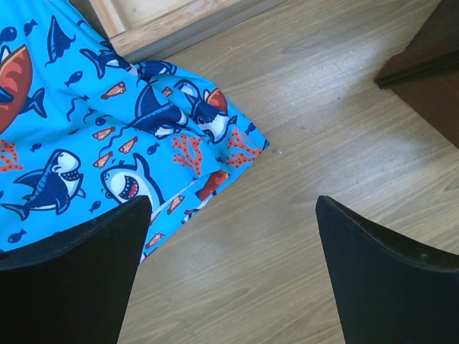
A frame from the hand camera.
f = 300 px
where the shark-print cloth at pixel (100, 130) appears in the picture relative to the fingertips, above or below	above
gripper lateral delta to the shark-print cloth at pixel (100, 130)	13.7 cm to the left
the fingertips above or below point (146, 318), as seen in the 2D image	above
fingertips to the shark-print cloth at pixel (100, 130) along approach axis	13.3 cm
